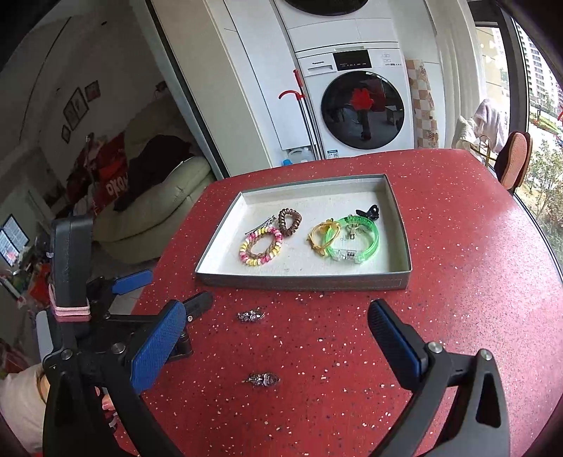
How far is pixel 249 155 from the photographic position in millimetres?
1072

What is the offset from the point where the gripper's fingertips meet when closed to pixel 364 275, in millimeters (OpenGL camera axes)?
(93, -1, -85)

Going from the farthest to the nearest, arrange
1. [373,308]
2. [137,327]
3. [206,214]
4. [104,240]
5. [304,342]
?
[104,240], [206,214], [304,342], [137,327], [373,308]

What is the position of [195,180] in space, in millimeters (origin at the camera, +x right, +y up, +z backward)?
(-412, 305, -1032)

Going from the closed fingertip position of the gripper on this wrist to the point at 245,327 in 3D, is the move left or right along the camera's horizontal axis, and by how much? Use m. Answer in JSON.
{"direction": "left", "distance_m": 0.039}

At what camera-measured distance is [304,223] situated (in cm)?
35.2

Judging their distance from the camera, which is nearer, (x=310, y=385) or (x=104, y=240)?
(x=310, y=385)

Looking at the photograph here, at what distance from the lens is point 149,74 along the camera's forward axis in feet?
4.398

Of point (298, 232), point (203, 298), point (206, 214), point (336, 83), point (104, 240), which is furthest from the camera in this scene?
point (104, 240)

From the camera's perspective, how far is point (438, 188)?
312mm

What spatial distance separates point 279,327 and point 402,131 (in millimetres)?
1311

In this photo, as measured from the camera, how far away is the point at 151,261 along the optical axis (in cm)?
136.8

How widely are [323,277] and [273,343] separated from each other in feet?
0.315

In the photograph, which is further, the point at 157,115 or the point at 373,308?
the point at 157,115

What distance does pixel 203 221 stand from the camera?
477 mm

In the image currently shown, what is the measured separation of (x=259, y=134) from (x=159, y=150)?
69.1 centimetres

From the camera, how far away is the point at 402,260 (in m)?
0.232

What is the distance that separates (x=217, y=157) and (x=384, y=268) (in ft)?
3.650

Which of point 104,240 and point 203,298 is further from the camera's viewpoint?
point 104,240

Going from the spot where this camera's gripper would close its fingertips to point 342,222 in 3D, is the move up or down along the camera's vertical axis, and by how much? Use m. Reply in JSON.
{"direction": "up", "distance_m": 0.062}

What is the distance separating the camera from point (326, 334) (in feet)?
0.716

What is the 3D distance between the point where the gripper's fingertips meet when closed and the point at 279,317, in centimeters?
13.6

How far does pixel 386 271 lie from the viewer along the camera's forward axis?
0.796 ft

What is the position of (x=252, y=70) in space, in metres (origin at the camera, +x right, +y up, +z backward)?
(-0.135, 0.978, -0.956)

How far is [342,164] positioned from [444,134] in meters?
1.170

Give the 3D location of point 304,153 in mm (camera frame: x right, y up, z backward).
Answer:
(187, 564, -1316)

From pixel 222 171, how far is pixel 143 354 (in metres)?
1.232
